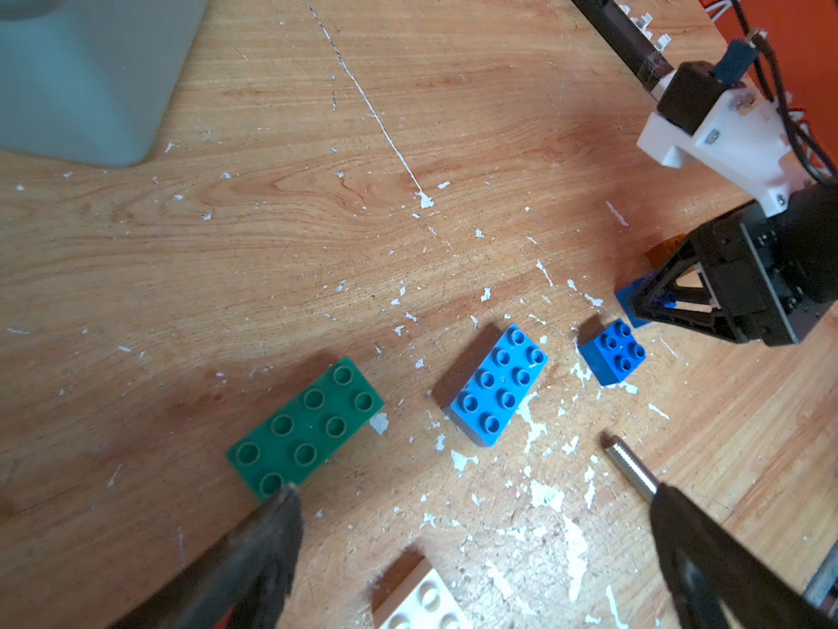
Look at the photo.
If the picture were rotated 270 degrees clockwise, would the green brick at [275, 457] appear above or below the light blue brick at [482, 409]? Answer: Below.
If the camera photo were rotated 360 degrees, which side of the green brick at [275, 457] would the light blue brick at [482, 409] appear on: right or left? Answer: Right.
